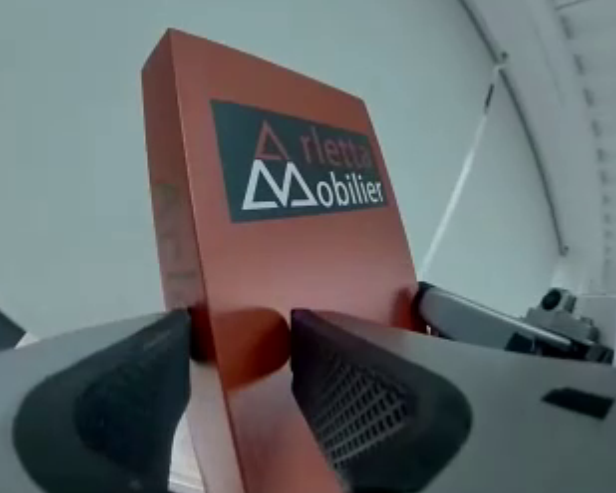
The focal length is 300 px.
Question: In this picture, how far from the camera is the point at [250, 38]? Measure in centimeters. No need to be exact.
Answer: The point at [250, 38] lies at roughly 53cm from the camera.

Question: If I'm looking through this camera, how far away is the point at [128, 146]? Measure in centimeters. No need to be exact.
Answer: In this image, the depth of the point at [128, 146] is roughly 44cm.

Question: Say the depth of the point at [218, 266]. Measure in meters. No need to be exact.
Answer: The camera is separated from the point at [218, 266] by 0.11m.

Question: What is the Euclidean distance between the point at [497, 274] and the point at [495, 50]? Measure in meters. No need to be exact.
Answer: The point at [497, 274] and the point at [495, 50] are 1.05m apart.

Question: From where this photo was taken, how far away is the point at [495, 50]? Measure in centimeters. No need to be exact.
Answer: From the lens, the point at [495, 50] is about 119cm away.

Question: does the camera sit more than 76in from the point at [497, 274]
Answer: no

